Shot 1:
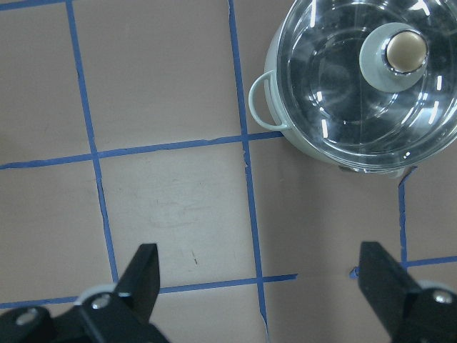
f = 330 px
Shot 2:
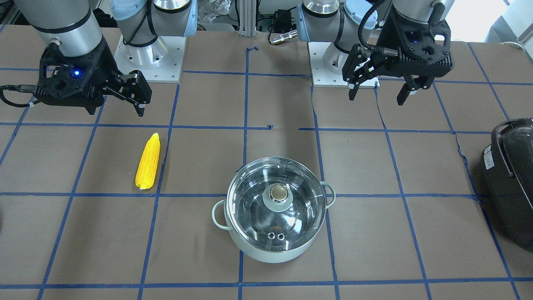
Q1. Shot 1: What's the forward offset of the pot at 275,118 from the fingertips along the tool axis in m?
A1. 0.300 m

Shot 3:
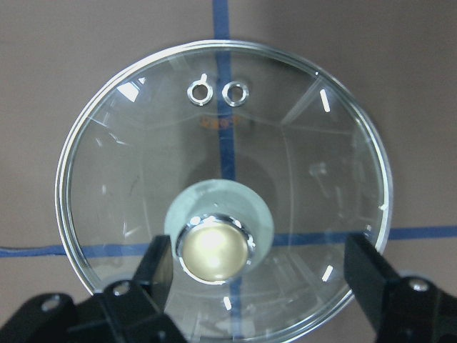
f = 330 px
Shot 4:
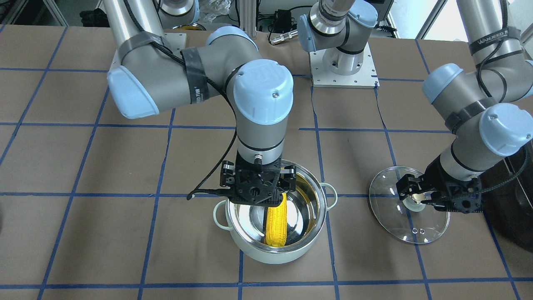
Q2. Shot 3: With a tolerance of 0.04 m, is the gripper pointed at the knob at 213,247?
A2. yep

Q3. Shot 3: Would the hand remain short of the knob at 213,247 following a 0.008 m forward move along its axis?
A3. yep

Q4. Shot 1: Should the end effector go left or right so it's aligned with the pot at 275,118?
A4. right

